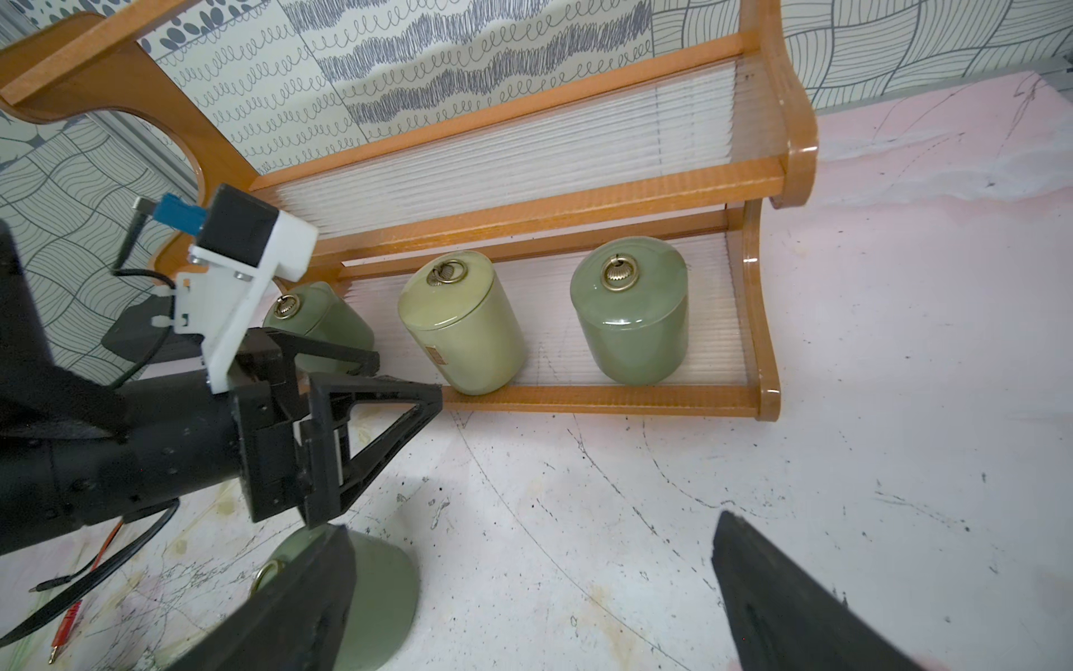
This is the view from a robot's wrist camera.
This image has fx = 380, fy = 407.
Edge to edge, the sage green canister seen at (631, 283) spans 3 inches.
The estimated depth of the sage green canister seen at (631, 283) from the camera is 9 inches.
